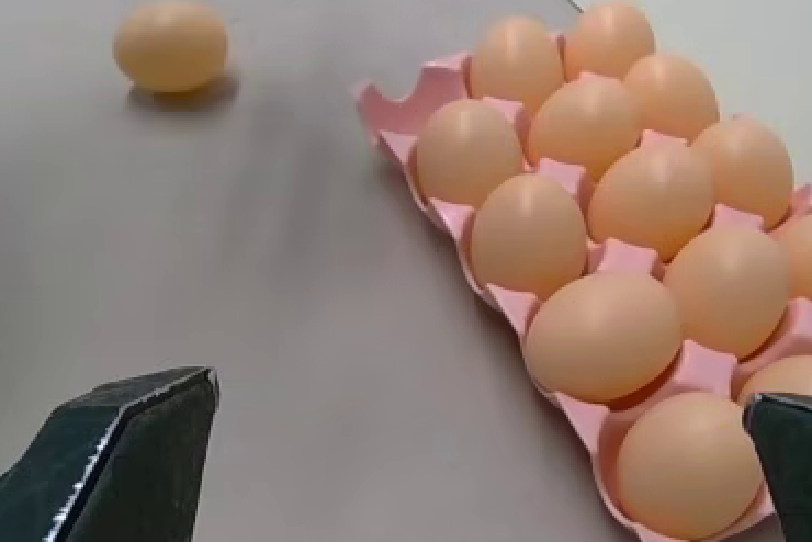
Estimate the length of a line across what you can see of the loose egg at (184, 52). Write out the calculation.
True span ≈ 4.8 cm
Opposite edges: (113, 52), (227, 52)
Span in pixels = 227 − 113 = 114 px
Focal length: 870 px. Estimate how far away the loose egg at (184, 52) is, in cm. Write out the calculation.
Distance from the camera = focal length × true span / span in pixels = 870 × 4.8 / 114 = 36.6 cm
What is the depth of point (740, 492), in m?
0.231
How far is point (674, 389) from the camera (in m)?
0.257
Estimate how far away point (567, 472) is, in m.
0.278
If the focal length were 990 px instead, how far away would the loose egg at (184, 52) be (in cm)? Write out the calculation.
Distance from the camera = focal length × true span / span in pixels = 990 × 4.8 / 114 = 41.7 cm
